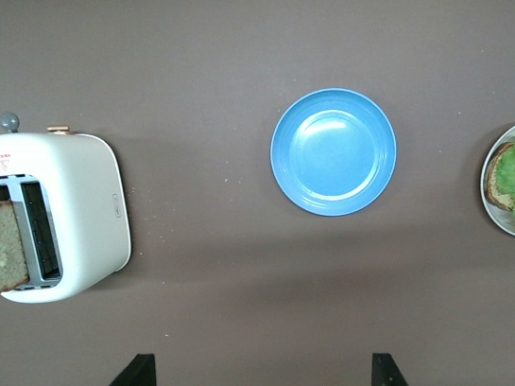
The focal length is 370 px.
- Looking at the image, how far left or right of the fingertips is the toaster located at (78, 201) in mm? No need to be exact. Don't use digits.
- Left: two hundred sixty-seven millimetres.
- Moving forward 200 millimetres along where it's aimed, does the hand stay short of the toaster located at (78, 201)?
- Yes.
